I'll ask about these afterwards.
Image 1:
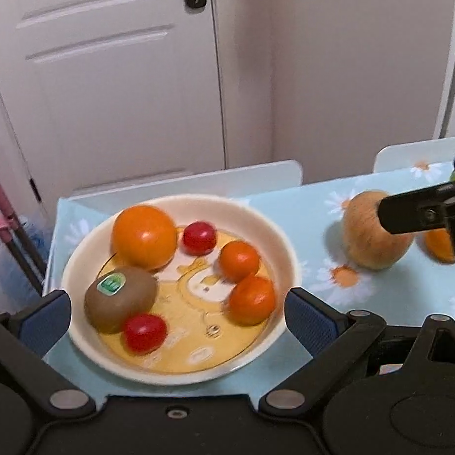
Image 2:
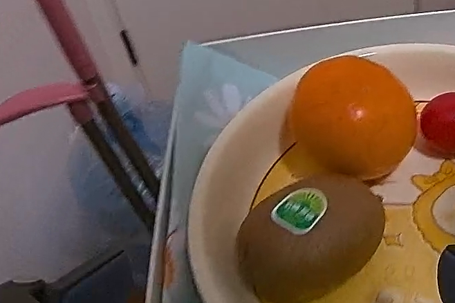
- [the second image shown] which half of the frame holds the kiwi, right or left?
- right
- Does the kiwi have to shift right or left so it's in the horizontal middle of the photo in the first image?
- right
